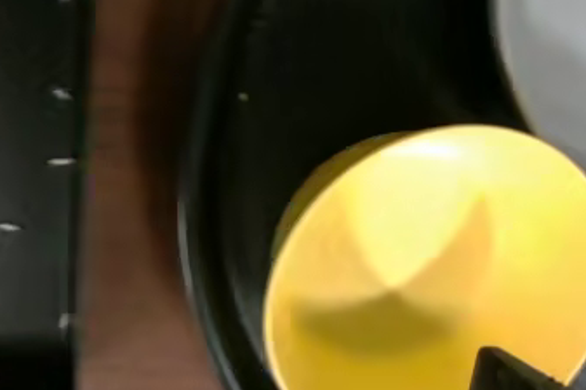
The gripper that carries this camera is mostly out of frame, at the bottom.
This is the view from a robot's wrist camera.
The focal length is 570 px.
**Question:** Let me know the depth of the yellow bowl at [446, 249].
a. 0.103 m b. 0.021 m c. 0.047 m d. 0.226 m
**Answer:** d

**Question:** Let me know the depth of the shallow black rectangular tray at [9, 122].
a. 0.084 m b. 0.128 m c. 0.196 m d. 0.055 m
**Answer:** c

**Question:** What planar nudge makes the fingers point straight at the shallow black rectangular tray at [9, 122]?
a. left 0.078 m and up 0.005 m b. right 0.078 m and up 0.005 m
**Answer:** a

**Question:** lateral delta fingertips to the yellow bowl
a. left 0.085 m b. right 0.085 m
**Answer:** b

